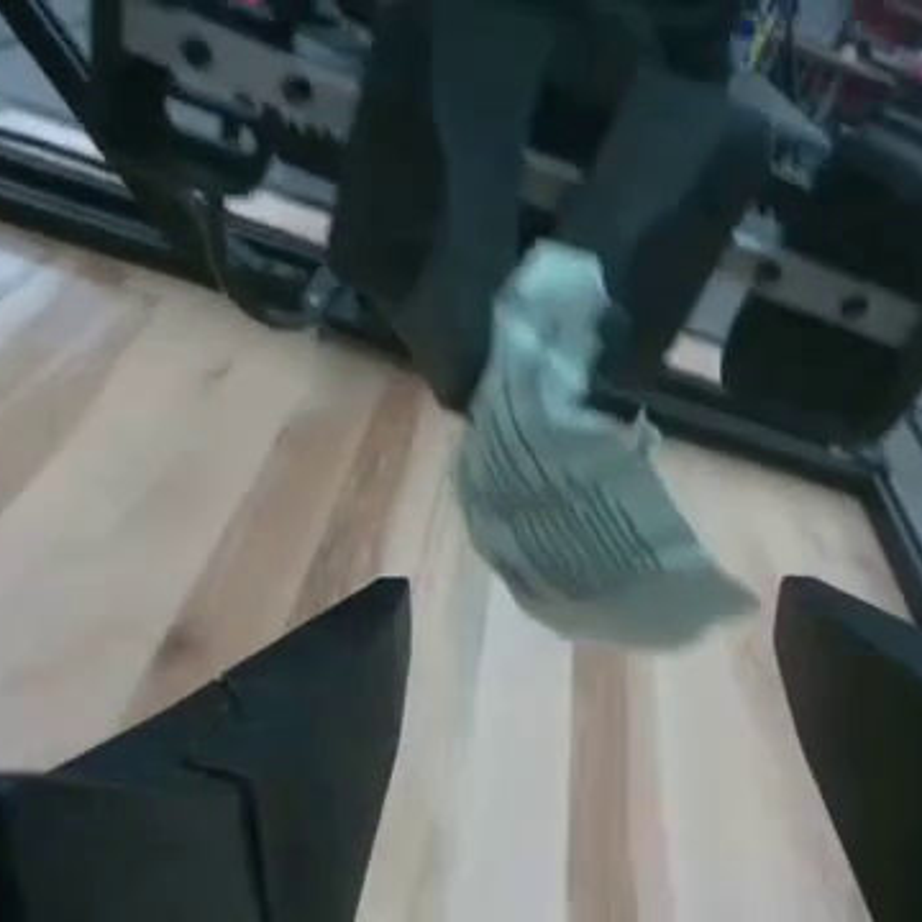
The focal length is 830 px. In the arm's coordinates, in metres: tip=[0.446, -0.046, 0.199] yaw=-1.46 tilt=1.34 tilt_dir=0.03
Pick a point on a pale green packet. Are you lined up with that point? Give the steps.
Pale green packet: at (580, 528)
Going straight down, the gripper lands at: (596, 606)
Error right in the image ≈ -0.006 m
Error up in the image ≈ 0.003 m
Image right, in the arm's axes = (cos(yaw), sin(yaw)) = (cos(-1.46), sin(-1.46)) = (0.111, -0.994)
Image up, in the arm's axes = (-sin(yaw), cos(yaw)) = (0.994, 0.111)
Move = error right · image right + error up · image up = -0.006 · (0.111, -0.994) + 0.003 · (0.994, 0.111) = (0.002, 0.006) m
New position = tip + move = (0.446, -0.046) + (0.002, 0.006) = (0.448, -0.040) m
Distance to move = √(0.002² + 0.006²) = 0.006 m
Lined up (within 0.02 m)? 0.006 < 0.02, so yes
